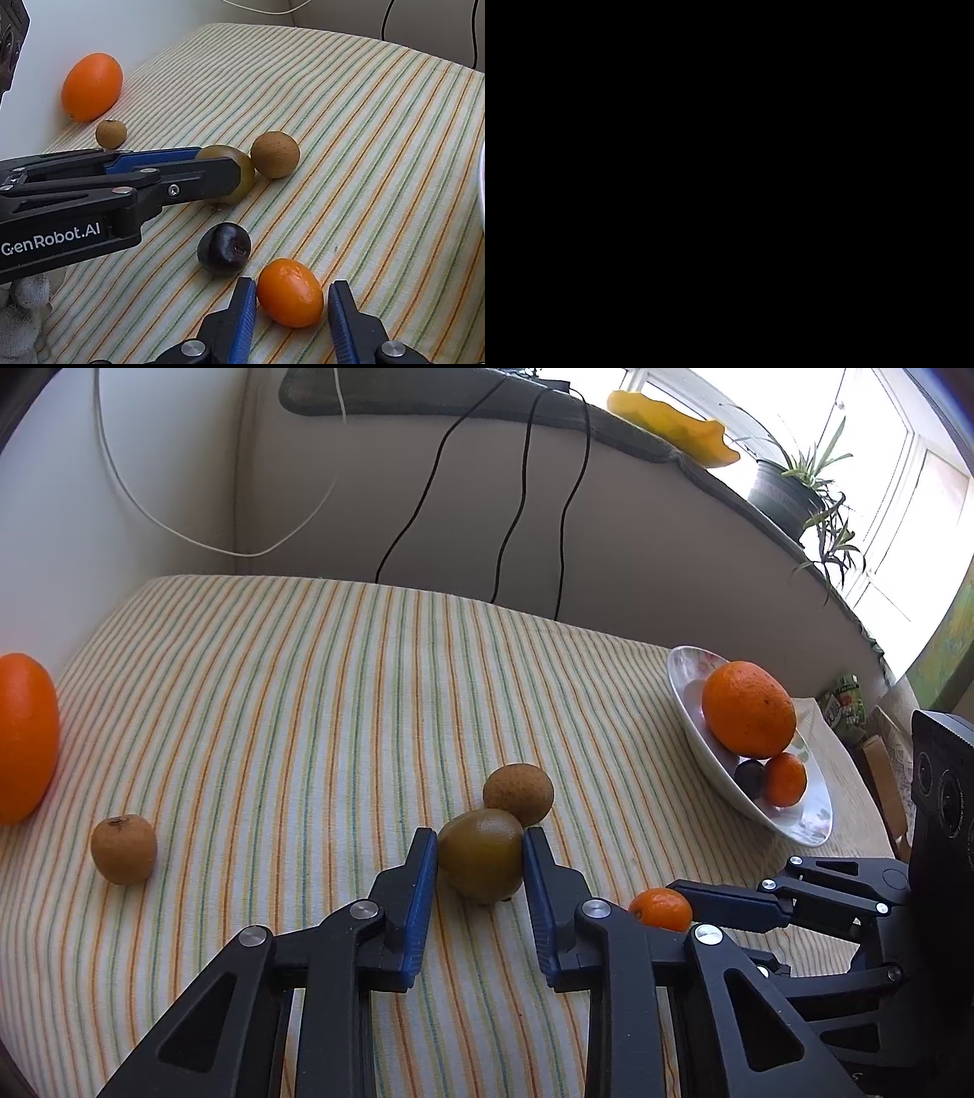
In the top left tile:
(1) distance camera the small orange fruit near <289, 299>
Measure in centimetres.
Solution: 11.1 centimetres
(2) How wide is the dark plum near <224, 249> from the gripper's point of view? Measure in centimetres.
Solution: 2.3 centimetres
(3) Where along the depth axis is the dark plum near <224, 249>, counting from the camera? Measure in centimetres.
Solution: 13.0 centimetres
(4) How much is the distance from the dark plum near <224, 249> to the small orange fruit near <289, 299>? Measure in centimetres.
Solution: 3.7 centimetres
